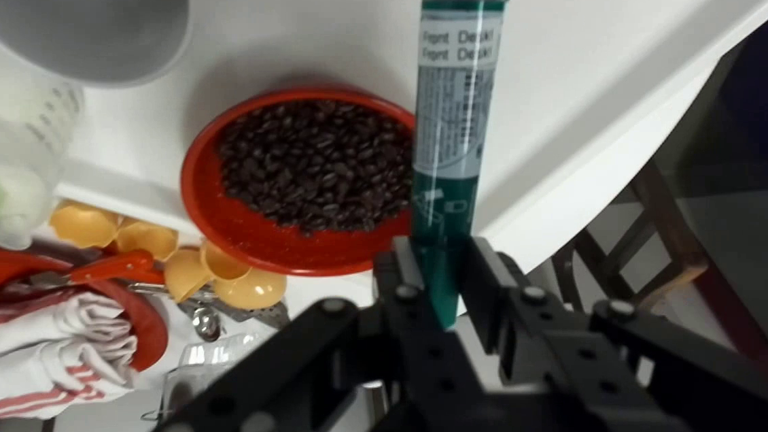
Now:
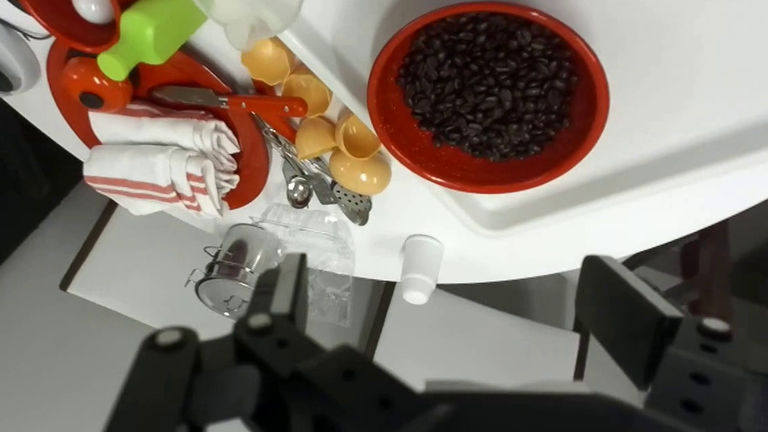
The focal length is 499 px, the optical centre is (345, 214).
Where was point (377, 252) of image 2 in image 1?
hidden
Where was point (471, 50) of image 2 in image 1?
[284, 136]
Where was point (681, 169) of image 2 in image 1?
[558, 160]
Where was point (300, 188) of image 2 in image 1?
[205, 320]
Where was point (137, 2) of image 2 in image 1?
out of view
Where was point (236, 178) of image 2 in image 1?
[133, 339]
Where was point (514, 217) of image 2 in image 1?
hidden
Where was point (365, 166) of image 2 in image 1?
[252, 280]
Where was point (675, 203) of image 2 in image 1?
[574, 187]
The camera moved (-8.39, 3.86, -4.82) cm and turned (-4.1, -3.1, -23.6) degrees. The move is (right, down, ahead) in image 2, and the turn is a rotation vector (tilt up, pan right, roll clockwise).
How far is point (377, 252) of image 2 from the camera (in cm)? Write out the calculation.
In image 1: hidden, so can't triangulate
Depth by eye ≈ 61.3 cm
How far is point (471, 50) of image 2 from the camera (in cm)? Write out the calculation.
In image 1: (284, 136)
Lens distortion: small
Corrected for the turn = (284, 136) rotated by (4.1, 3.1, 23.6) degrees = (354, 88)
Shift in x = 354 - 471 = -117 px
Pixels from centre = 354 - 345 = 9 px
Depth = (focal length * move right - pixels from centre * move ahead) / shift = (499 * (-8.39) - 9 * (-4.82)) / (-117) = (-4186.61 - (-43.38)) / (-117) = -4143.23 / (-117) = 35.4 cm
